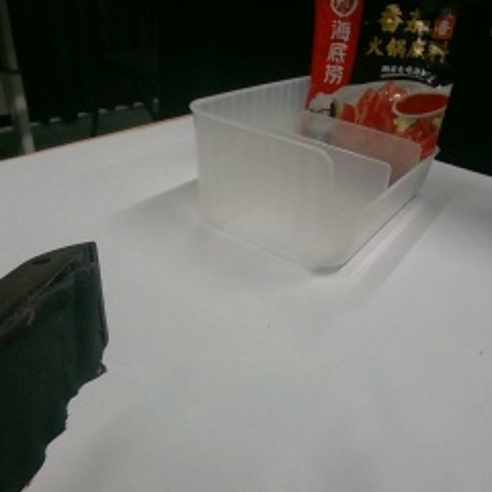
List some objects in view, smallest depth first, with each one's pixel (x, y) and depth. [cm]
1. translucent plastic bin: [310, 203], 29.5 cm
2. red food packet: [378, 64], 42.3 cm

